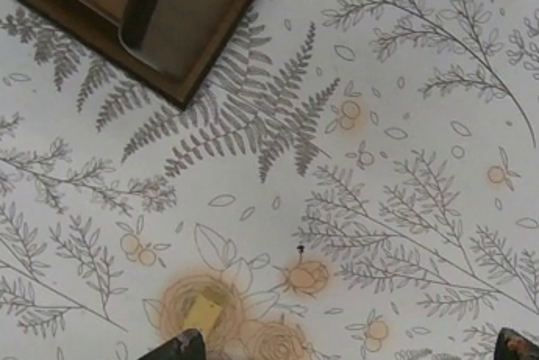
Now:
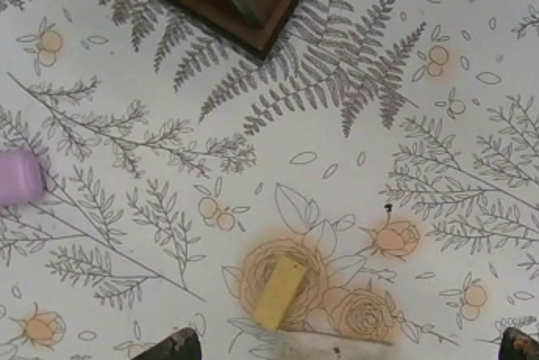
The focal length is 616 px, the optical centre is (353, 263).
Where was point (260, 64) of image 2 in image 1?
[181, 110]
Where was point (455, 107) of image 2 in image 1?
[364, 158]
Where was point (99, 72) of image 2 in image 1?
[21, 109]
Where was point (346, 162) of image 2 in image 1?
[262, 205]
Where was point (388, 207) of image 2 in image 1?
[300, 248]
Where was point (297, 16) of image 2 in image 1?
[218, 66]
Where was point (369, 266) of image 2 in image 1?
[282, 302]
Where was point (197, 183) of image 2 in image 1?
[119, 221]
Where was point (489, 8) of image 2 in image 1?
[398, 68]
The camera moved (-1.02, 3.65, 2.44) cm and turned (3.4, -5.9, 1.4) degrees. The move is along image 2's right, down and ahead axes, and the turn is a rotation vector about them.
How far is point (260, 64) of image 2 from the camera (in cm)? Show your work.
In image 1: (181, 110)
Lens distortion: small
With the camera's turn undone = (181, 110) rotated by (-3.4, 5.9, -1.4) degrees = (246, 155)
Parallax in y = 155 − 64 = 91 px
Pixels from centre = 155 − 263 = -108 px
Depth = (focal length × move down − pixels from centre × move ahead) ÷ parallax = (616 × 3.65 − (-108) × 2.44) ÷ 91 = (2248.4 − (-263.52)) ÷ 91 = 2511.92 ÷ 91 = 27.6 cm
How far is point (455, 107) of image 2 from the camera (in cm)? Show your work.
In image 1: (364, 158)
Lens distortion: small
With the camera's turn undone = (364, 158) rotated by (-3.4, 5.9, -1.4) degrees = (425, 194)
Parallax in y = 194 − 107 = 87 px
Pixels from centre = 194 − 263 = -69 px
Depth = (focal length × move down − pixels from centre × move ahead) ÷ parallax = (616 × 3.65 − (-69) × 2.44) ÷ 87 = (2248.4 − (-168.36)) ÷ 87 = 2416.76 ÷ 87 = 27.8 cm
